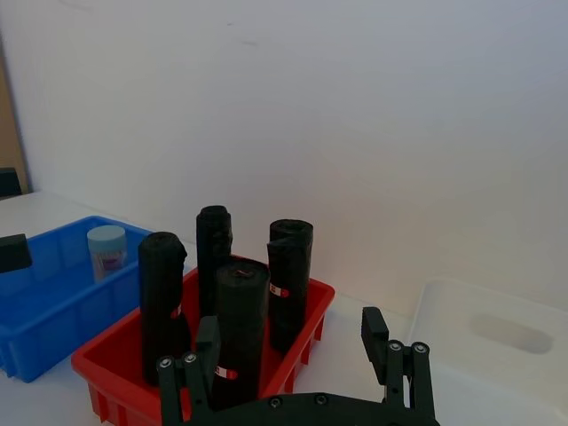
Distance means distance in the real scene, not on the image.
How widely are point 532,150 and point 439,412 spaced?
29.9cm

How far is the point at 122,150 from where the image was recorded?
2.172 feet

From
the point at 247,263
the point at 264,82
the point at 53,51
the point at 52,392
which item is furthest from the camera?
the point at 53,51

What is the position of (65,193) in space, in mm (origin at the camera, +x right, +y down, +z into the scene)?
(-492, -46, 784)

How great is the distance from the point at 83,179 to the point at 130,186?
13.9cm

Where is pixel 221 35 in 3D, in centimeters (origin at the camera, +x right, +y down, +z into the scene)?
(-9.0, -25.9, 50.8)

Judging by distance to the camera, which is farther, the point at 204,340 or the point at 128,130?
the point at 128,130

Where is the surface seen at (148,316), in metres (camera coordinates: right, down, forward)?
(-0.127, 0.097, 0.328)

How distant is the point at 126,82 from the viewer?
1.995 feet

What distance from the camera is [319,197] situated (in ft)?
1.688

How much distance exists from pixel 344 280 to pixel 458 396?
211 millimetres

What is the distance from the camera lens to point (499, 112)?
38.5cm

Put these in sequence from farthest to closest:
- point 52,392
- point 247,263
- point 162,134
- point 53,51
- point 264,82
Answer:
point 53,51, point 162,134, point 264,82, point 52,392, point 247,263

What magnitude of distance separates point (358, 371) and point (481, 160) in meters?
0.286

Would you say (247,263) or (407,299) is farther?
(407,299)

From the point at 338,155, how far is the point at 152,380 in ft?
1.153

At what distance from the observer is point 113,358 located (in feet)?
1.109

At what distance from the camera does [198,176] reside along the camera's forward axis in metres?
0.602

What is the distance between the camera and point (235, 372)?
0.297 metres

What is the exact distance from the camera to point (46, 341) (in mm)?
358

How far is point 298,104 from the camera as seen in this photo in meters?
0.486

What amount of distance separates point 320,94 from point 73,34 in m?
0.484
